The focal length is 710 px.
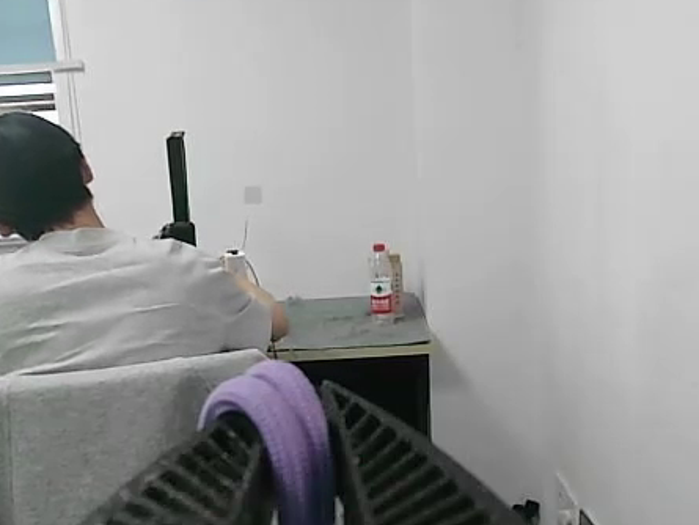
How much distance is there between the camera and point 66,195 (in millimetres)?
1083

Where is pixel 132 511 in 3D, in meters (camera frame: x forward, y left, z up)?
(0.098, 0.030, -0.034)

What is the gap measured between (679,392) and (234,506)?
3.555 feet

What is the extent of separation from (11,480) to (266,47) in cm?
166.6

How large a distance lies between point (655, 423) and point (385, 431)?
1142mm

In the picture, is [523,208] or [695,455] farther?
[523,208]

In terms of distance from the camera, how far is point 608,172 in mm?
1257

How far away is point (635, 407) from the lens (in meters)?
1.200

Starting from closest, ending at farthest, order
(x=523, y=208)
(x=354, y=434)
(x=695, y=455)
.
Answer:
(x=354, y=434)
(x=695, y=455)
(x=523, y=208)

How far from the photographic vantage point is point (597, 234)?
1.321 meters

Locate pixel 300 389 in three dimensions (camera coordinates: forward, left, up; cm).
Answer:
(12.8, 0.9, -2.3)

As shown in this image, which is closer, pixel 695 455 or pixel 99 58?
pixel 695 455

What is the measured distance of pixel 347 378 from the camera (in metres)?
1.877

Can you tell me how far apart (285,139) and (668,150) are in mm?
1303

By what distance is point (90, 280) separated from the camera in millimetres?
963

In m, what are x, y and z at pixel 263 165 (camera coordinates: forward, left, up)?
(2.165, 0.263, 0.294)

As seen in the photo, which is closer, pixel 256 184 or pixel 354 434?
pixel 354 434

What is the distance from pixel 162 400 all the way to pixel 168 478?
64.7 centimetres

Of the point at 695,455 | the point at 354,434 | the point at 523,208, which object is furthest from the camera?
the point at 523,208

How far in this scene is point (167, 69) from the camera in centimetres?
215.8

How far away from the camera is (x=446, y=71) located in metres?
1.827

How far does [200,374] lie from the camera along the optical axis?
2.435ft

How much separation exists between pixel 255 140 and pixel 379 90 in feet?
1.321
